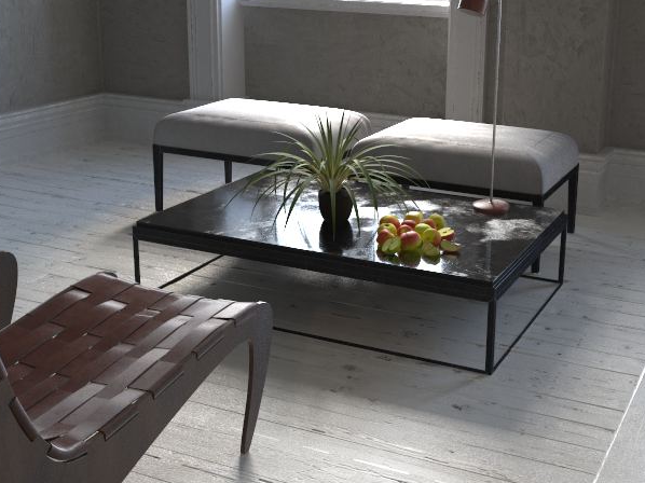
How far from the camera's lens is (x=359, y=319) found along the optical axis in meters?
3.26

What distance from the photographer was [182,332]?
2.30 m

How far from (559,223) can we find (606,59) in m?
1.23

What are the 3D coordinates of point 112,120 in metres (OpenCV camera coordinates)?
(-1.26, -0.73, 5.85)

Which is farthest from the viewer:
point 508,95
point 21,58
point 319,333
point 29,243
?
point 21,58

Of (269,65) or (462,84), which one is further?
(269,65)

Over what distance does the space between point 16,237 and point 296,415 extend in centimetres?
197

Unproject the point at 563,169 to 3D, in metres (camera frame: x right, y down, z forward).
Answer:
(0.98, -0.29, 3.80)

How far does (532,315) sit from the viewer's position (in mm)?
3274

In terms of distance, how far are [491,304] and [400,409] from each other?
0.41 meters

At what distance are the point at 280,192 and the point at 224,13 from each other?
1.99m

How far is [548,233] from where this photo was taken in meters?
3.25

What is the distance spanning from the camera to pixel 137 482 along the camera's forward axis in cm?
235

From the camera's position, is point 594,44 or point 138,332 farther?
point 594,44

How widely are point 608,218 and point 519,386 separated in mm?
1815

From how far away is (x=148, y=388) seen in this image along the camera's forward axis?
6.83 feet

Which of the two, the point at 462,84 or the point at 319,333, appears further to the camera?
the point at 462,84

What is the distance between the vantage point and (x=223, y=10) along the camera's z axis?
5303 mm

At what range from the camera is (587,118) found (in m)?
4.28

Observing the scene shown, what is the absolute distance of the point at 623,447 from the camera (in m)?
2.45

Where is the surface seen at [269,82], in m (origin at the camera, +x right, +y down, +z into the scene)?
(-0.31, -0.92, 5.53)

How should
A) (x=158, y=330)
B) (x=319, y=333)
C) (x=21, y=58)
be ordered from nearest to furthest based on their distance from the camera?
(x=158, y=330) → (x=319, y=333) → (x=21, y=58)

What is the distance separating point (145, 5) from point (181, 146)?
160 cm
